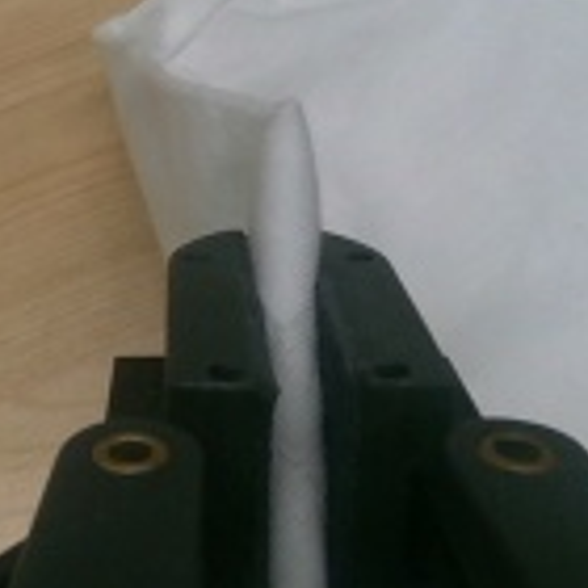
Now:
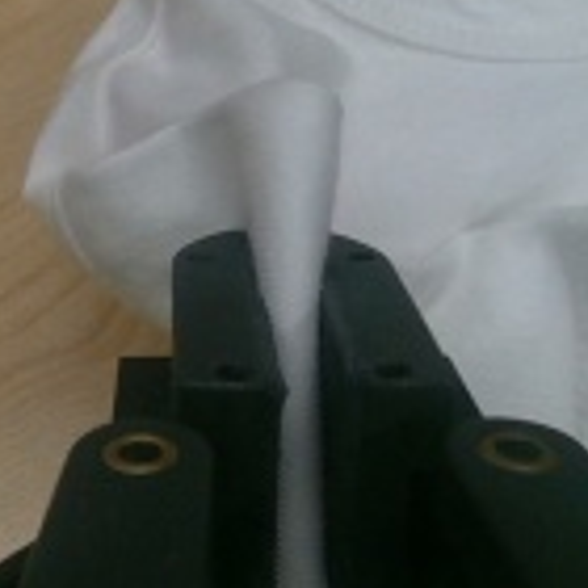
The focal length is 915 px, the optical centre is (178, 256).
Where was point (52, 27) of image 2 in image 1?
out of view
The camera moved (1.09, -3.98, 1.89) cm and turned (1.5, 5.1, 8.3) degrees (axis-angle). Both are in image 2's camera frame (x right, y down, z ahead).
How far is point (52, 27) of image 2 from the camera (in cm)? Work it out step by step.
Same point in image 1: out of view, so can't triangulate
Depth ~ 19.8 cm
